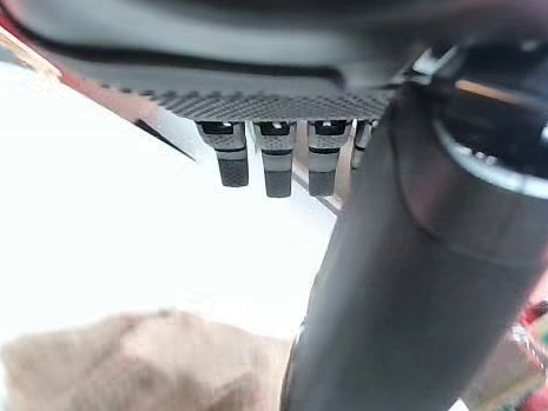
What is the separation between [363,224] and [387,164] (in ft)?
0.05

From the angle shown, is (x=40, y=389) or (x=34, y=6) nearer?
(x=34, y=6)

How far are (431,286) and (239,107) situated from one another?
5.5 centimetres

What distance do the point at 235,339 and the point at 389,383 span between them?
0.09 m

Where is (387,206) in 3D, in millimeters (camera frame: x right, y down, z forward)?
(21, 0, 65)

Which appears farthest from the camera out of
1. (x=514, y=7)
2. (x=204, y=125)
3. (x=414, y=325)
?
(x=204, y=125)

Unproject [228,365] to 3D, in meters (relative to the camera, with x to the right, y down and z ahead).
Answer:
(-0.018, 0.065, 0.146)

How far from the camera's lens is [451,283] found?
0.06 meters

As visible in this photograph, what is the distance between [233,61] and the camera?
63 millimetres

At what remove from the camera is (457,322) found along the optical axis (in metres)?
0.07

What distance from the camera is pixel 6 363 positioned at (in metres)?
0.14

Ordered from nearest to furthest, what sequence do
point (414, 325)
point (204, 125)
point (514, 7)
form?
point (514, 7)
point (414, 325)
point (204, 125)

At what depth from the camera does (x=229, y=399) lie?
0.457 feet

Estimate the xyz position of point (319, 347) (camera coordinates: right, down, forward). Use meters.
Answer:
(0.011, 0.035, 0.087)

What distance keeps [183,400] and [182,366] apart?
1.2cm

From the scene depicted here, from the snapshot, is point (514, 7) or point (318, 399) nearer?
point (514, 7)

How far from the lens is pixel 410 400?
80mm

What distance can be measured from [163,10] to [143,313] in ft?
0.46

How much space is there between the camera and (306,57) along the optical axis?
0.06 metres

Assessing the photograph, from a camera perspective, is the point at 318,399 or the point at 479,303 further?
the point at 318,399

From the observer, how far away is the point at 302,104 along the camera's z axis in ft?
0.25

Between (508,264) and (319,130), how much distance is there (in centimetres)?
8.9

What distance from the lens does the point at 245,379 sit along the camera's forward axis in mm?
143
